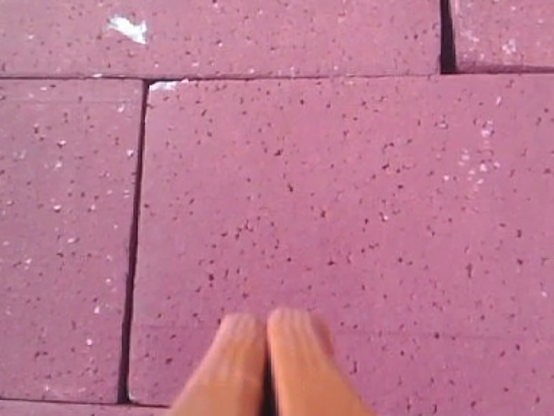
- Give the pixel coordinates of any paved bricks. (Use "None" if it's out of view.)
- (421,208)
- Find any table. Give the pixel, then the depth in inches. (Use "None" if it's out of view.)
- None
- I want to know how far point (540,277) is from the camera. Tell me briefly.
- Around 9 inches.
